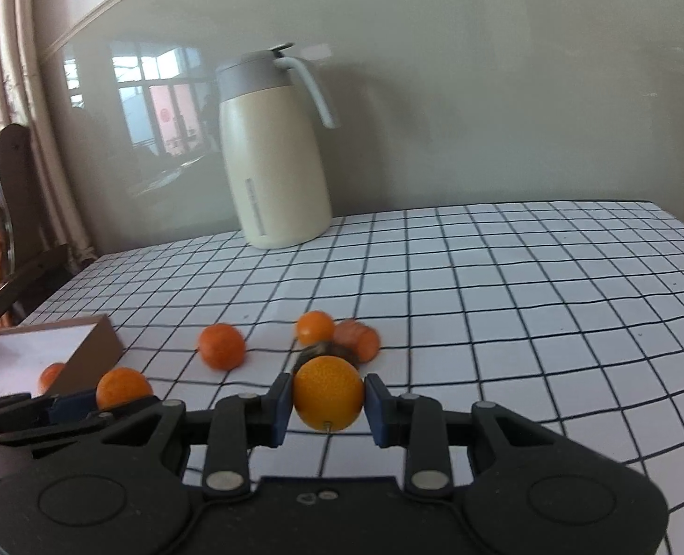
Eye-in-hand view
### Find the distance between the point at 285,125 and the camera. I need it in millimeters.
407 mm

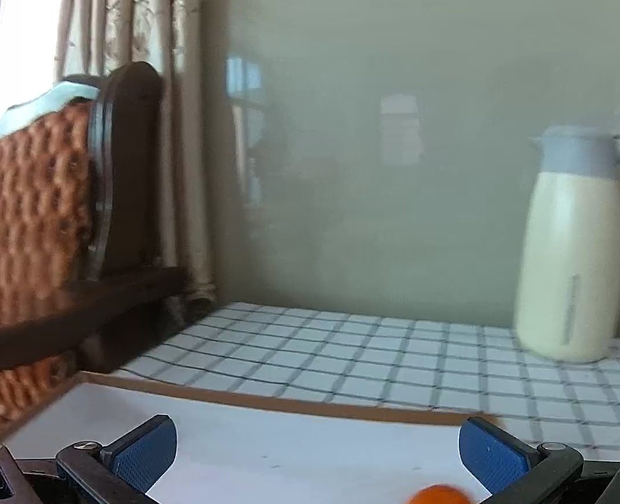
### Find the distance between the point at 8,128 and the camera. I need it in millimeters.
698 mm

